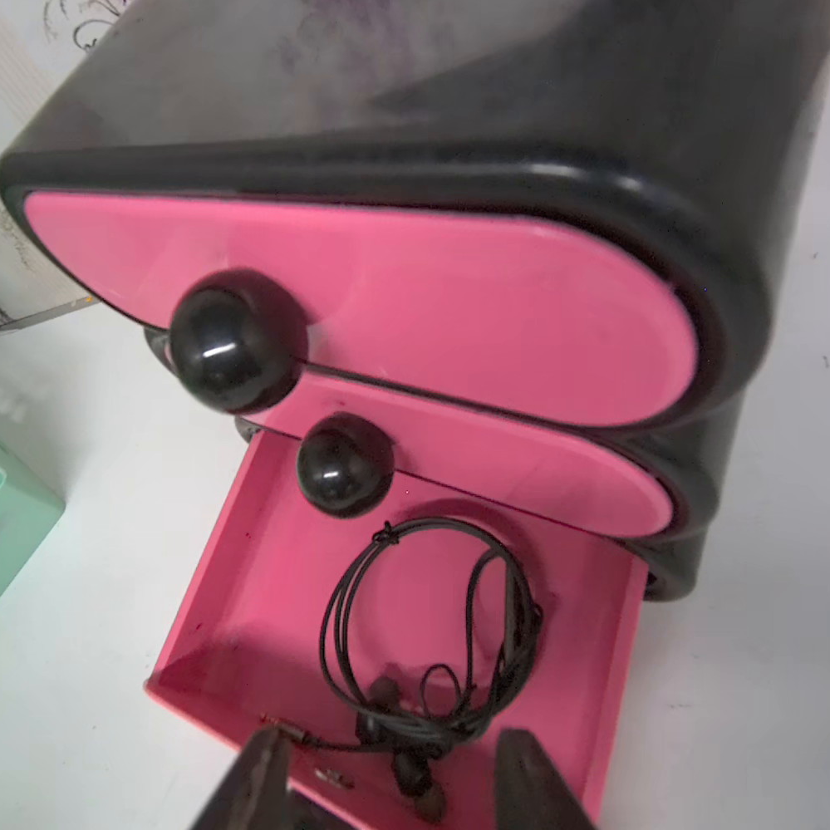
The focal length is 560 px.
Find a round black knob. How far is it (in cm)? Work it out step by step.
Position in the image: (344, 453)
Opposite edges: (322, 511), (367, 421)
Apparent size = sqrt((367 - 322)^2 + (511 - 421)^2) = 101 px
Real size: about 2.9 cm
Depth = focal length * real size / apparent size = 560 * 2.9 / 101 = 16.1 cm
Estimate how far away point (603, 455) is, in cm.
12.5
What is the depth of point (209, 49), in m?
0.124
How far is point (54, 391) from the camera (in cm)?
41.3
